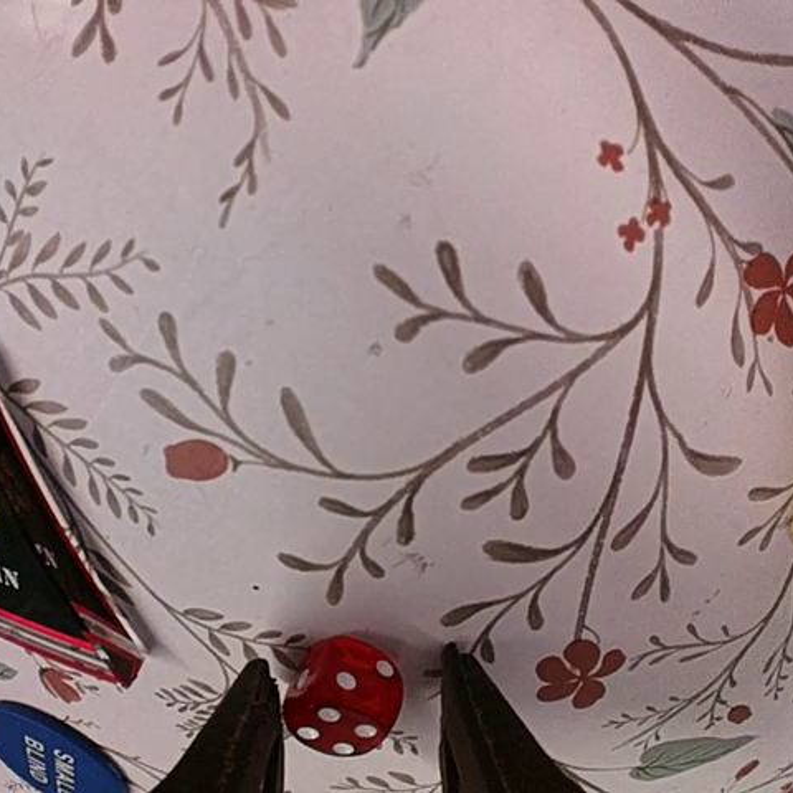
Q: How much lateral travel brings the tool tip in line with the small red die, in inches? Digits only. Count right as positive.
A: -0.1
